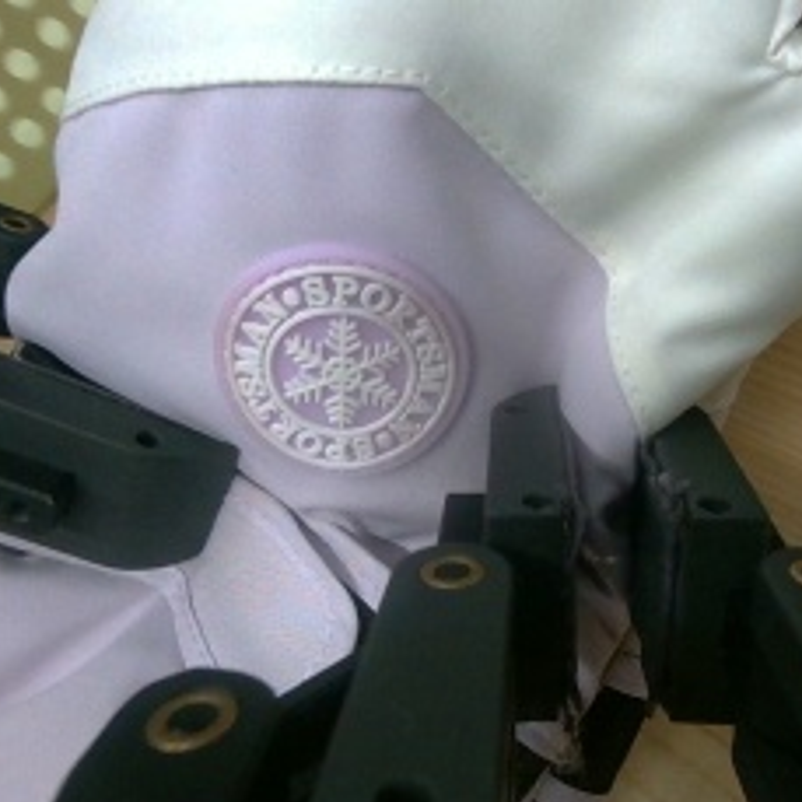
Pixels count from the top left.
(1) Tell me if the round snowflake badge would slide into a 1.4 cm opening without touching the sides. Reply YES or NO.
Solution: NO
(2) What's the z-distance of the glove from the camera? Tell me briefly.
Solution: The glove is at a depth of 9 cm.
